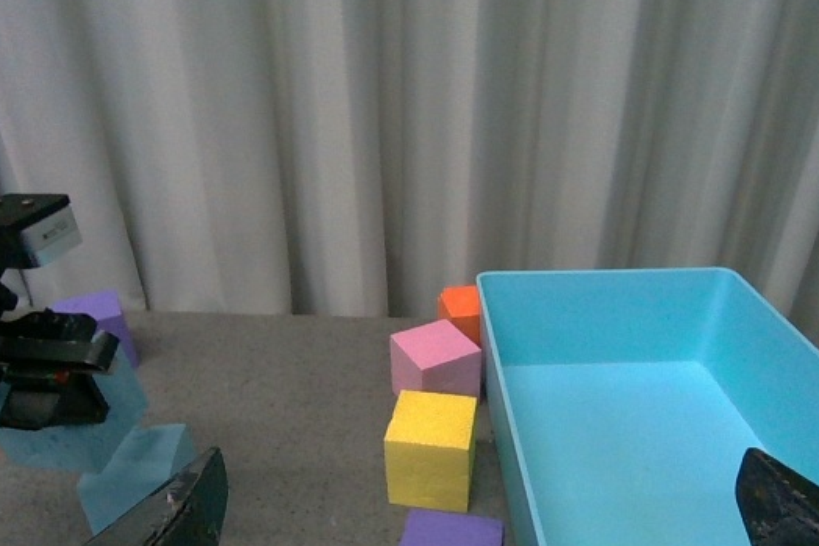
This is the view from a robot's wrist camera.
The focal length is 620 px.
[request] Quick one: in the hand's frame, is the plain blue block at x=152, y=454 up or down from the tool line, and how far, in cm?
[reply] 22 centimetres down
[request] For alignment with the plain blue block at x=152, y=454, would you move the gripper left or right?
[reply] left
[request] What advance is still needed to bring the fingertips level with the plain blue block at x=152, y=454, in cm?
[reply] 24 centimetres
